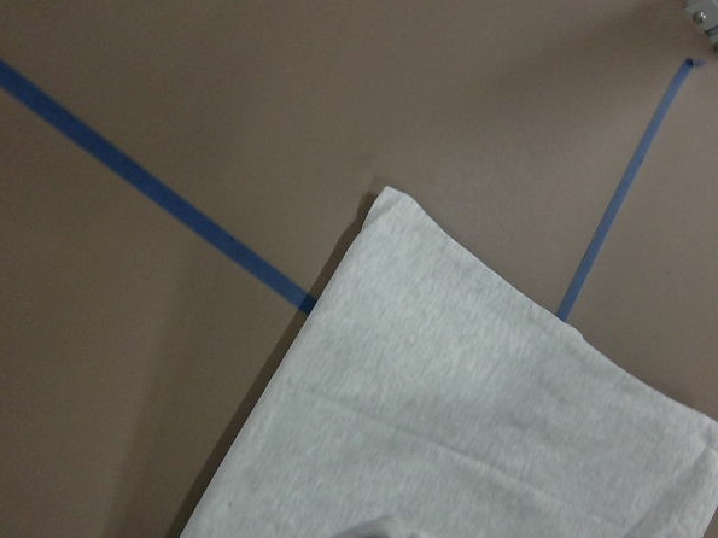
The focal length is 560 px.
(1) How far is point (x=141, y=521) from where the picture was taken? Give it in cm. No need to be exact.
Solution: Close to 27 cm.
(2) Give an estimate of the distance between point (x=184, y=527) and point (x=652, y=174). Give it in cm. No need to be exact.
Solution: Roughly 41 cm.
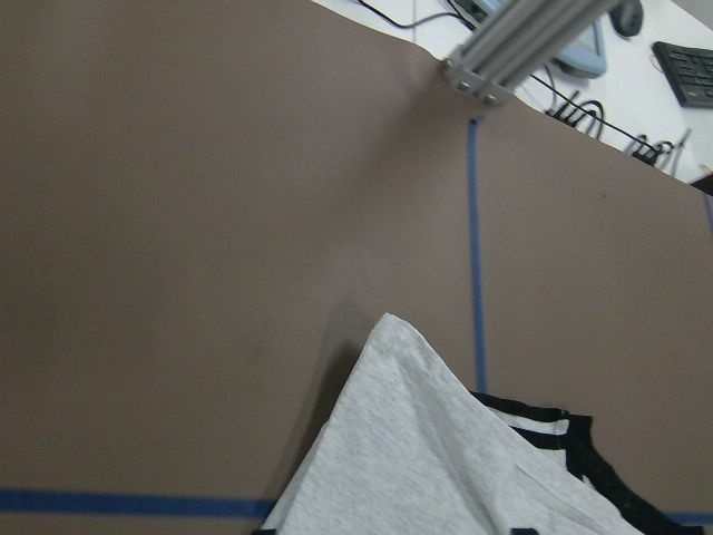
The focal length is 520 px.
(3) How far is point (x=77, y=242) from where the picture was taken? Give it in cm. No need to be exact.
Solution: Close to 28 cm.
(4) Give an estimate of the distance between point (x=159, y=399) and point (x=3, y=284). Give it in cm. No need to be exact.
Solution: Roughly 10 cm.
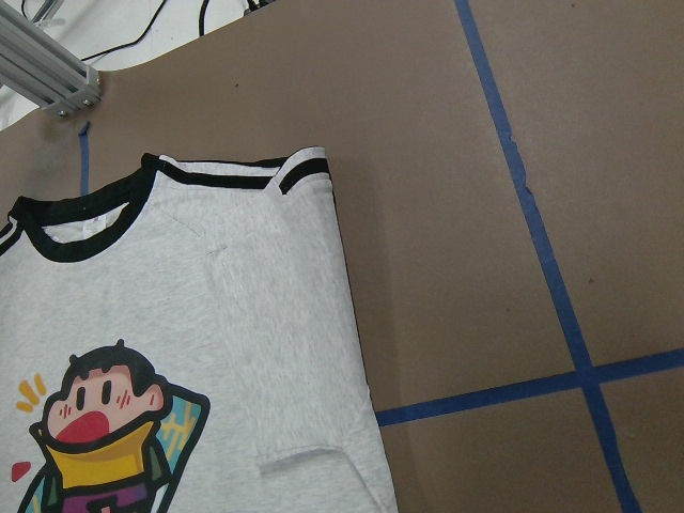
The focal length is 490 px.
(5) How far is point (x=14, y=312) from where the picture was taken? Give it in cm. No need to be exact.
Solution: Close to 48 cm.
(6) Give an estimate of the distance between point (x=14, y=312) and point (x=651, y=208). Give it in cm. No need to be exact.
Solution: Roughly 56 cm.
